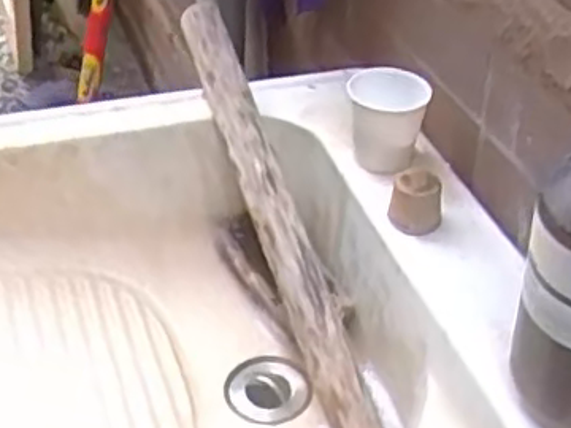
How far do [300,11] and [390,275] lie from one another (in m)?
0.35

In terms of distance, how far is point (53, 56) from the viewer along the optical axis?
215.2cm

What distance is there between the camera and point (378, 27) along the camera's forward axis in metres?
0.78

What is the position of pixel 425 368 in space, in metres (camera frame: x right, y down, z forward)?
(0.092, 0.102, 0.600)

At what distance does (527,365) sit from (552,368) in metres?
0.02

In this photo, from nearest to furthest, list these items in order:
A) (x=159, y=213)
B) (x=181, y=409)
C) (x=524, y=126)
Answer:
(x=524, y=126), (x=181, y=409), (x=159, y=213)

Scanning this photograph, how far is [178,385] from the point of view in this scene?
0.67m

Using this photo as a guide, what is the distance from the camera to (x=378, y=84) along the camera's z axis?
0.69 m

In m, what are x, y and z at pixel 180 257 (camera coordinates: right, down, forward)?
(-0.089, 0.037, 0.777)

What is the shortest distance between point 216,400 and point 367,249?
15.9cm

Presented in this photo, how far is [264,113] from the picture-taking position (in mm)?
758

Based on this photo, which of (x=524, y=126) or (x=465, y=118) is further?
(x=465, y=118)

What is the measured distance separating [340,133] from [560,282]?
0.33 m

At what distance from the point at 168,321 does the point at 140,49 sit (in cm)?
150.1

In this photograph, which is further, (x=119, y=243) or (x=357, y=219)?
(x=119, y=243)

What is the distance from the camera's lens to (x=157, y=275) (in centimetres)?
77.0

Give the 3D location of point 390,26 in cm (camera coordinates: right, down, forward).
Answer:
(8.6, -15.4, 75.1)

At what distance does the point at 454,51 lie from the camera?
66.2 cm

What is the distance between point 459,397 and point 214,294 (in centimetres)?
26.1

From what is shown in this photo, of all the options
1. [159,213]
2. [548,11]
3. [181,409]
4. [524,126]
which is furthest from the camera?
[159,213]

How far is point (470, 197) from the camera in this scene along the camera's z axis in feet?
2.18

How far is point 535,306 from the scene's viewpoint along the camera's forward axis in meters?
0.46
